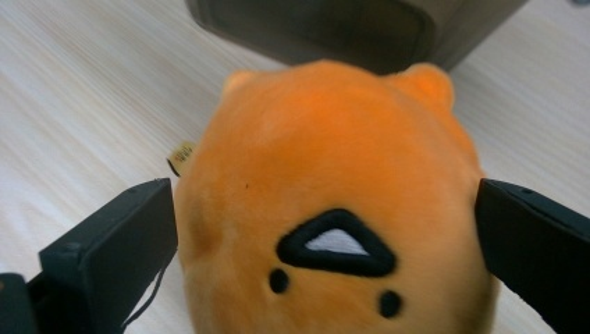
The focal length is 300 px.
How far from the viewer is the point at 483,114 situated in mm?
239

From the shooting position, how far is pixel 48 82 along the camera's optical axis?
19.6cm

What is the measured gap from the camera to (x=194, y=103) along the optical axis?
0.20 metres

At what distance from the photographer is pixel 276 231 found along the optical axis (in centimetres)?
9.0

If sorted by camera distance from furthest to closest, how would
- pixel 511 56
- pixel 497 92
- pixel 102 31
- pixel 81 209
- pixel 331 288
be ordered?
pixel 511 56 > pixel 497 92 > pixel 102 31 > pixel 81 209 > pixel 331 288

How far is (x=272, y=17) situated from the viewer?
0.20 m

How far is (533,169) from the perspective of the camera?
0.22 m

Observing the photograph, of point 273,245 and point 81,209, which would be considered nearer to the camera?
point 273,245

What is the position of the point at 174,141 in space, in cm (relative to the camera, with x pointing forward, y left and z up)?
(19.3, 7.6, 1.6)

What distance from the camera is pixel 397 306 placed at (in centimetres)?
8.0

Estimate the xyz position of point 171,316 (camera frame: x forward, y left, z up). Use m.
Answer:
(0.154, 0.063, -0.077)

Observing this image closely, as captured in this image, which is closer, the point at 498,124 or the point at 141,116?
the point at 141,116

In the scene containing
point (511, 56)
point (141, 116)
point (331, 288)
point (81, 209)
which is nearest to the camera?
point (331, 288)

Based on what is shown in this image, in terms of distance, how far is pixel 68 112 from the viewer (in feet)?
0.62

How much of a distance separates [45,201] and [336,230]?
0.17 meters

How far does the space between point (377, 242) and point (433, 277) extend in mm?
17

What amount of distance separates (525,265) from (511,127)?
0.687ft

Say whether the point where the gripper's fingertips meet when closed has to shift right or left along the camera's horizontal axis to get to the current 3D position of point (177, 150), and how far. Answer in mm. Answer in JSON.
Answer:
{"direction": "left", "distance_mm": 82}

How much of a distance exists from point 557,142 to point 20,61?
39.5cm

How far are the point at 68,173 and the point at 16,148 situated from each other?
0.04m

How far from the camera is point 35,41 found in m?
0.21

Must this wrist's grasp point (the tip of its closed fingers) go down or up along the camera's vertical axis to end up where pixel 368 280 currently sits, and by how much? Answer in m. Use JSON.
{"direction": "down", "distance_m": 0.025}

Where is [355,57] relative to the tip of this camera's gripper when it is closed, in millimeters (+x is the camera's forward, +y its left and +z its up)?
(94, -33, 81)

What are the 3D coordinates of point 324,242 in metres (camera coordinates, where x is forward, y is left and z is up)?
(0.087, -0.009, -0.022)

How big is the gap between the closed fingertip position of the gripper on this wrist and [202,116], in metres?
0.12

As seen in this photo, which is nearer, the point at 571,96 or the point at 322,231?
the point at 322,231
